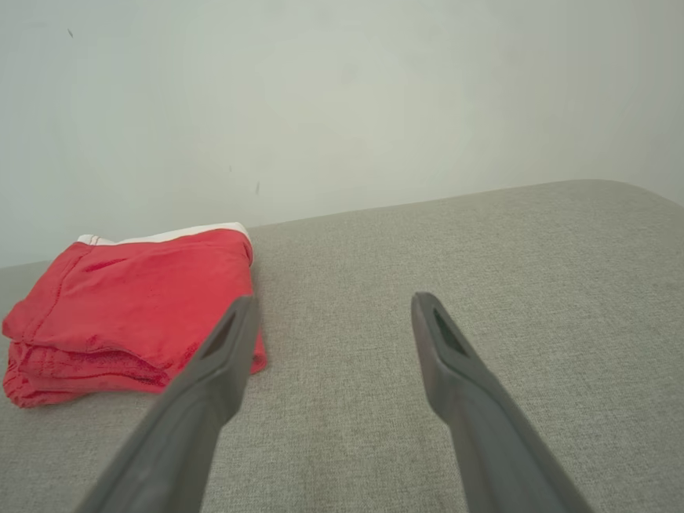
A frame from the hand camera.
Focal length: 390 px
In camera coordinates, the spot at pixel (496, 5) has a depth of 51.9 cm.
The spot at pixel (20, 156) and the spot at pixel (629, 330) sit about 78.7 cm from each other.
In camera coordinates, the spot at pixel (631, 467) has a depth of 16.0 cm.
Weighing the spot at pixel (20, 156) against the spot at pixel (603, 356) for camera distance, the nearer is the spot at pixel (603, 356).
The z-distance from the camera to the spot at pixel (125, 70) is 55.0 cm.
